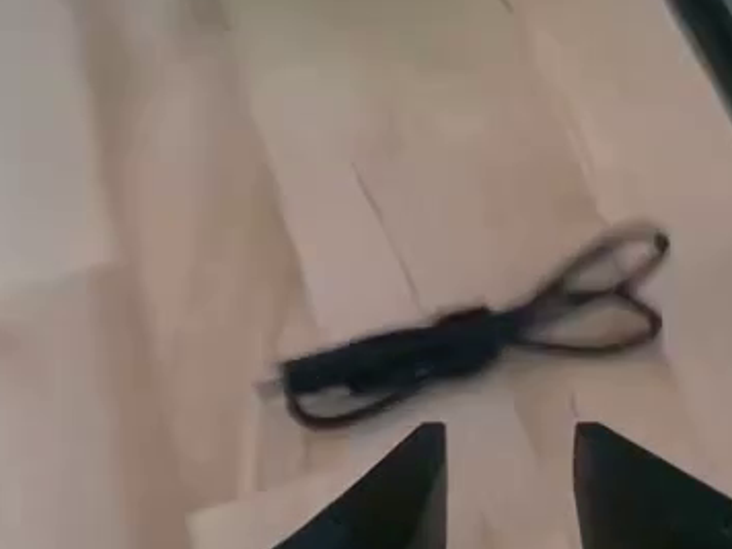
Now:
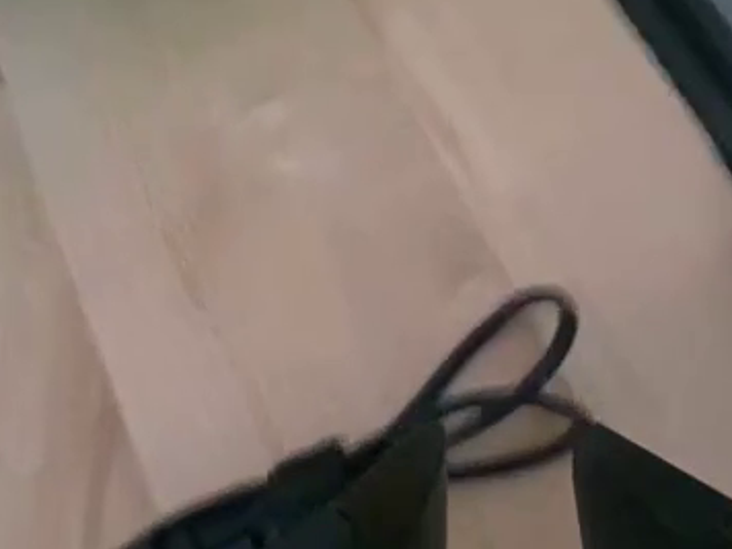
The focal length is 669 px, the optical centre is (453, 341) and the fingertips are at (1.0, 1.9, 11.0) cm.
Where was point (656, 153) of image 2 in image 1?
[720, 158]
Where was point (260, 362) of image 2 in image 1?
[416, 251]
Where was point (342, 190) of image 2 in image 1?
[490, 145]
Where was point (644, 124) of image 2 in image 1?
[712, 138]
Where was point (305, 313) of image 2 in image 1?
[456, 221]
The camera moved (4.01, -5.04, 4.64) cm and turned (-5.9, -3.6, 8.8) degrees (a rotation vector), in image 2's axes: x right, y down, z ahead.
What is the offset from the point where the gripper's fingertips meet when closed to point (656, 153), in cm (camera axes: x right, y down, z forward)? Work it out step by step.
Same point in image 1: (720, 158)
Lens distortion: small
Corrected for the turn = (720, 158) rotated by (5.9, 3.6, -8.8) degrees = (742, 30)
Shift in y = 30 - 153 = -123 px
Pixels from centre = 30 - 341 = -311 px
Depth = (focal length * move down - pixels from centre * move ahead) / shift = (669 * (-5.04) - (-311) * 4.64) / (-123) = (-3371.76 - (-1443.04)) / (-123) = -1928.72 / (-123) = 15.7 cm
Right of the camera = (x - centre x) * depth / focal length = (656 - 453) * 15.7 / 669 = 4.8 cm
Down from the camera = (y - centre y) * depth / focal length = (153 - 341) * 15.7 / 669 = -4.4 cm
Offset = (right, down, depth) - fingertips = (4.8, -4.4, 15.7) - (1.0, 1.9, 11.0) = (3.8, -6.3, 4.7) cm
Between the fingers? no
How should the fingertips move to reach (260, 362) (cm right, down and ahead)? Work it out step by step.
Same point in image 1: (416, 251)
Lens distortion: small
Corrected for the turn = (416, 251) rotated by (5.9, 3.6, -8.8) degrees = (439, 184)
Shift in x = 439 - 260 = 179 px
Pixels from centre = 439 - 453 = -14 px
Depth = (focal length * move right - pixels from centre * move ahead) / shift = (669 * 4.01 - (-14) * 4.64) / 179 = (2682.69 - (-64.96)) / 179 = 2747.65 / 179 = 15.3 cm
Right of the camera = (x - centre x) * depth / focal length = (260 - 453) * 15.3 / 669 = -4.4 cm
Down from the camera = (y - centre y) * depth / focal length = (362 - 341) * 15.3 / 669 = 0.5 cm
Offset = (right, down, depth) - fingertips = (-4.4, 0.5, 15.3) - (1.0, 1.9, 11.0) = (-5.4, -1.4, 4.3) cm
Between the fingers? no
